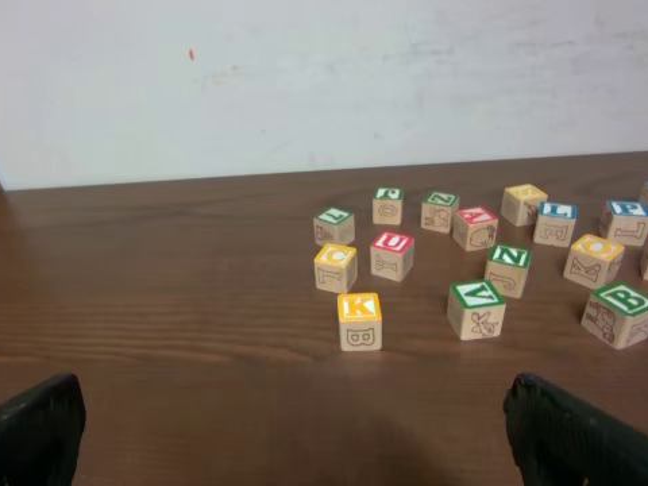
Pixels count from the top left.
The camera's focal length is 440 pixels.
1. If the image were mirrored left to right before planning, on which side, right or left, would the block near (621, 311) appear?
left
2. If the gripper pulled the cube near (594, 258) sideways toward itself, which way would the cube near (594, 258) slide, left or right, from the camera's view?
left
